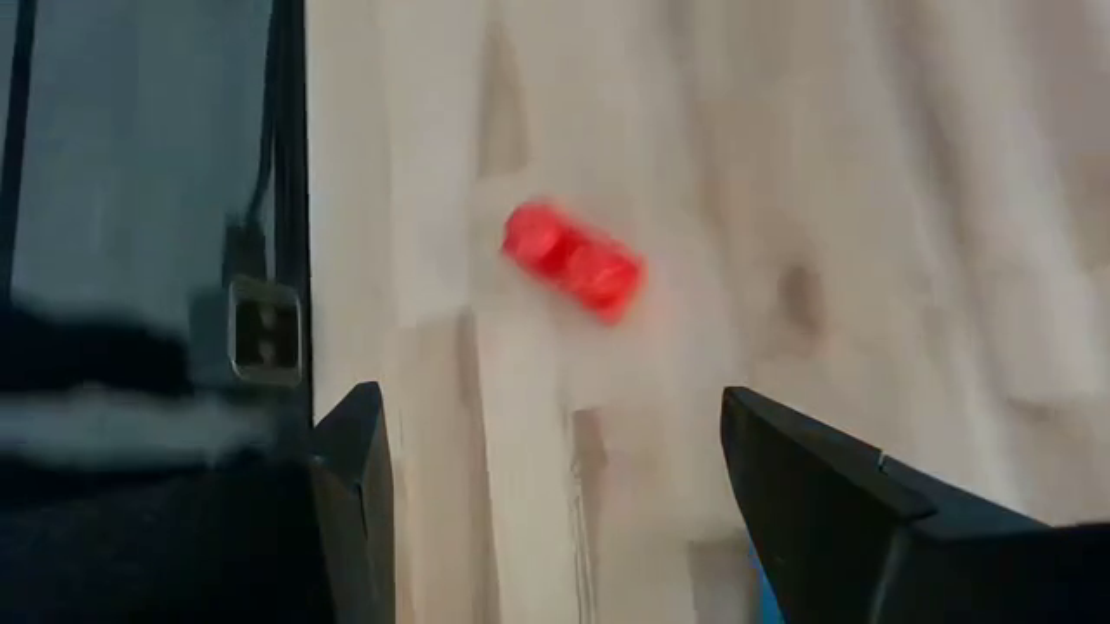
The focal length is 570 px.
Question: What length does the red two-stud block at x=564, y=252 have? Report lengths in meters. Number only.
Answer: 0.066

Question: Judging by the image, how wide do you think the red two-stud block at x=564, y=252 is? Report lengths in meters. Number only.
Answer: 0.030

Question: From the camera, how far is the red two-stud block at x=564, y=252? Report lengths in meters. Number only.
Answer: 0.249

